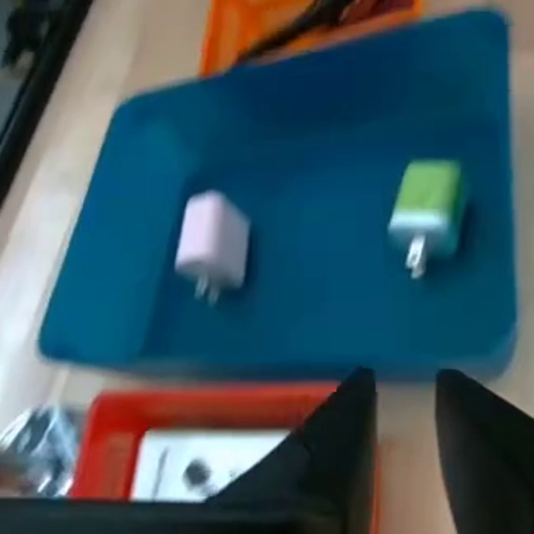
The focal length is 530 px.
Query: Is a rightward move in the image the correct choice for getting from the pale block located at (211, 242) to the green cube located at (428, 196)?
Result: Yes.
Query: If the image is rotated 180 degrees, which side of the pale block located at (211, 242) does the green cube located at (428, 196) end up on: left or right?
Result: Left.
